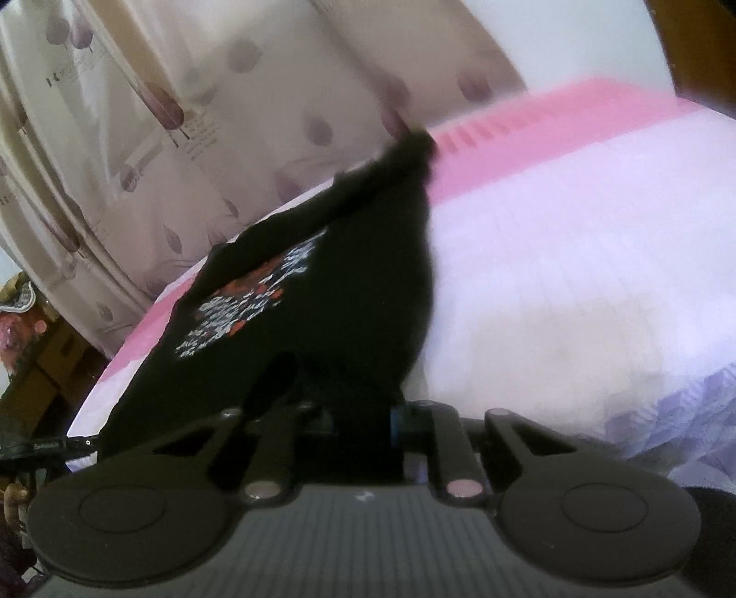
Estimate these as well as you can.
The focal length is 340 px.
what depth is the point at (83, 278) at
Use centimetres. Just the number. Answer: 90.3
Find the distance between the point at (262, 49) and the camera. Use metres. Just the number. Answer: 0.522
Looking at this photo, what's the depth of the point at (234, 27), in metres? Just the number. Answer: 0.486
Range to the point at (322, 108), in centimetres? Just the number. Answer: 60.3
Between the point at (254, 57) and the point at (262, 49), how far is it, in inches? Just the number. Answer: 1.0
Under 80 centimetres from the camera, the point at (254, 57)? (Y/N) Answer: Y
